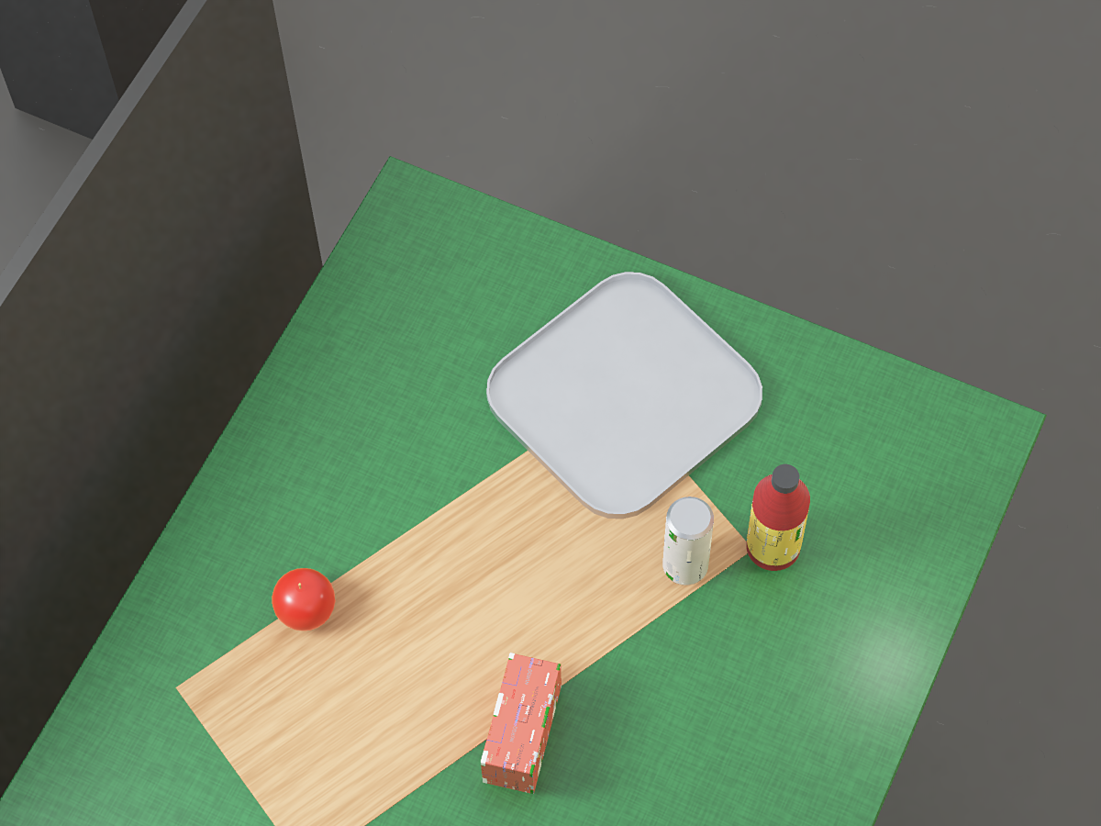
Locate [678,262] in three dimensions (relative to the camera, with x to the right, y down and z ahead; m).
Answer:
(0.218, -0.257, 3.920)

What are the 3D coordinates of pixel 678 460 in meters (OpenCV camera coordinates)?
(0.152, 0.056, 2.738)

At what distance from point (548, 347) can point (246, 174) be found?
45.7 cm

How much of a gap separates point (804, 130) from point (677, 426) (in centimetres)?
141.2

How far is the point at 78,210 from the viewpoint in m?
2.512

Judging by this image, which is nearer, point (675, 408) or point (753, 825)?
point (753, 825)

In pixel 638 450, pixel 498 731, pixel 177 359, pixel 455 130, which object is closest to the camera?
pixel 498 731

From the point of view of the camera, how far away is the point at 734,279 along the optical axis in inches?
153.64

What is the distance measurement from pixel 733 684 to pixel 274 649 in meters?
0.525

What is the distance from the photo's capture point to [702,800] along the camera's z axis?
2547 mm

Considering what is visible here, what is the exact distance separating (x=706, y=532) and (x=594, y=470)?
0.227 meters

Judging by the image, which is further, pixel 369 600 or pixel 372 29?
pixel 372 29

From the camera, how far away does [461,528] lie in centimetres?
270.3

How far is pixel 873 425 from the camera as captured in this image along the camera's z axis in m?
2.762

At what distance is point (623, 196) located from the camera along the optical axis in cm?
398.3

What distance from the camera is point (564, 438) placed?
2754mm

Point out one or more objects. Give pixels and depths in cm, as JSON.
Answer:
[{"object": "can", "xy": [687, 541], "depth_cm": 255.4}, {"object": "box", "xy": [521, 723], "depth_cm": 251.8}]

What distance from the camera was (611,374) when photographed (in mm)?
2794
